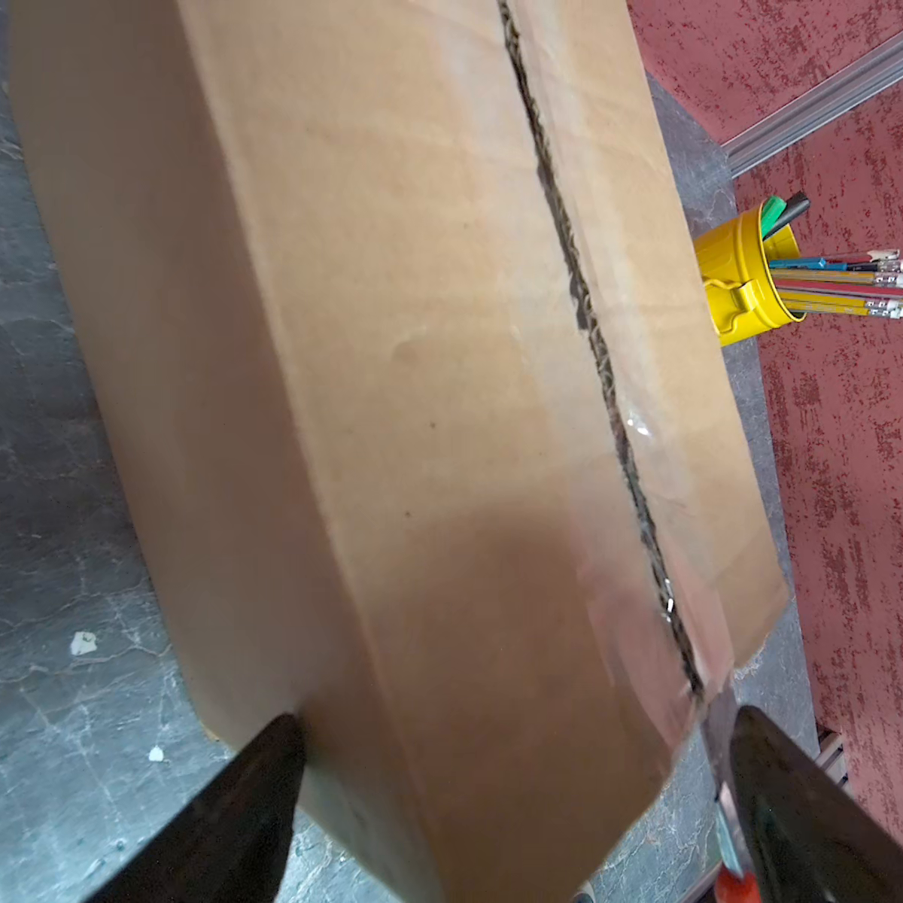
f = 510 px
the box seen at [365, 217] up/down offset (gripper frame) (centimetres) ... 8.2 up
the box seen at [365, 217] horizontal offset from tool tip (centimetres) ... 2.2 left
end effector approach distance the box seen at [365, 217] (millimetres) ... 24
